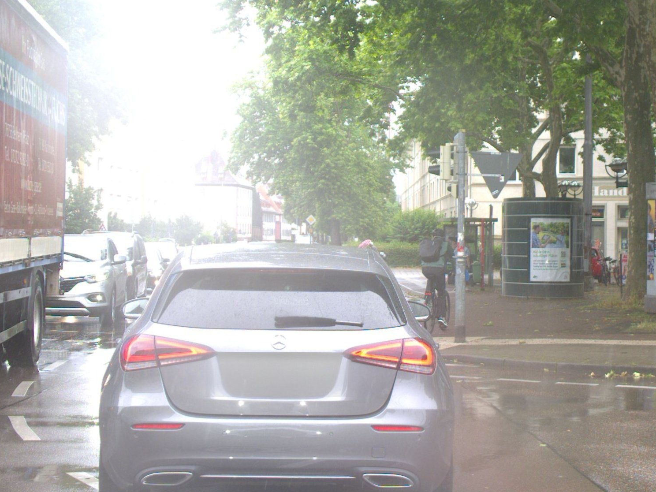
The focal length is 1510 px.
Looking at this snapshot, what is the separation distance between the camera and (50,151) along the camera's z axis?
54.3 ft

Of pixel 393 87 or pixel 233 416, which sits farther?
pixel 393 87

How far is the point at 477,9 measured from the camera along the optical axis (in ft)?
135

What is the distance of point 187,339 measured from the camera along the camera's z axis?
6.95m

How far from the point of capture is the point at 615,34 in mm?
33669

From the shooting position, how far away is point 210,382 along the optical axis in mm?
6948

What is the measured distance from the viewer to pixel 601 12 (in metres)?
39.2

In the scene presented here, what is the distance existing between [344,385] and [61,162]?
11199 mm

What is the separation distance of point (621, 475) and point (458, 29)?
3232 centimetres

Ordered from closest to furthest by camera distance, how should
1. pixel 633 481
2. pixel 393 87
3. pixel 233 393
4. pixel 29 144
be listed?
pixel 233 393
pixel 633 481
pixel 29 144
pixel 393 87

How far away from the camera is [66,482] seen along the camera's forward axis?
6.84m

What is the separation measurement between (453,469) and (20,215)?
820 centimetres

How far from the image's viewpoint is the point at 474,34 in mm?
42780

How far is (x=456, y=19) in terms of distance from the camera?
41.2m

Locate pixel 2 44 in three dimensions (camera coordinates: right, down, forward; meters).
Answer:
(-2.82, -1.74, 13.08)

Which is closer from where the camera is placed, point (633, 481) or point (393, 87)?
point (633, 481)

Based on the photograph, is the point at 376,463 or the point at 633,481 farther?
the point at 633,481

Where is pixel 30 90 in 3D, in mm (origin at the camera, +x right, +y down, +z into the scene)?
(-2650, -1376, 13429)

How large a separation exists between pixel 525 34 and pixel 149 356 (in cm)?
4039

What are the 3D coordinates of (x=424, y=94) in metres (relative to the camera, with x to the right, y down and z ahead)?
(3.27, -5.09, 51.08)

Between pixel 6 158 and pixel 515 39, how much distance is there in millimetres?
31476

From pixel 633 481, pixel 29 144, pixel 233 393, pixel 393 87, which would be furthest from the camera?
pixel 393 87

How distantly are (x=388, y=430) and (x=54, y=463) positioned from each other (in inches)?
59.9
